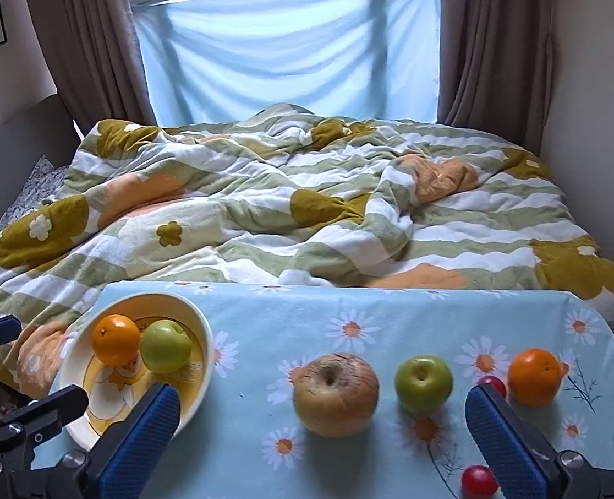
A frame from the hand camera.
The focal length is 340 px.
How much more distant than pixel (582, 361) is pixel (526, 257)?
About 11.5 inches.
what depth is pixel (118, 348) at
About 12.0 inches.
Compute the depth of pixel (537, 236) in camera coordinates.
About 25.4 inches.
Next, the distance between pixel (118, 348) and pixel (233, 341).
About 5.1 inches.
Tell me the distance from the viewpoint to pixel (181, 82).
About 54.7 inches.
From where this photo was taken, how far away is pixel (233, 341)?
About 13.9 inches.
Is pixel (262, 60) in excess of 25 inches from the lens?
Yes.
